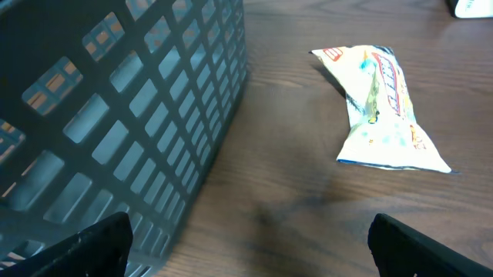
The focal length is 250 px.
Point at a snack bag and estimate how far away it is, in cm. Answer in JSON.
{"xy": [387, 145], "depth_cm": 28.9}
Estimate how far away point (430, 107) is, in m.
0.349
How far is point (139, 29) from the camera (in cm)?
14.7
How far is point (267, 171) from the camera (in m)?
0.328
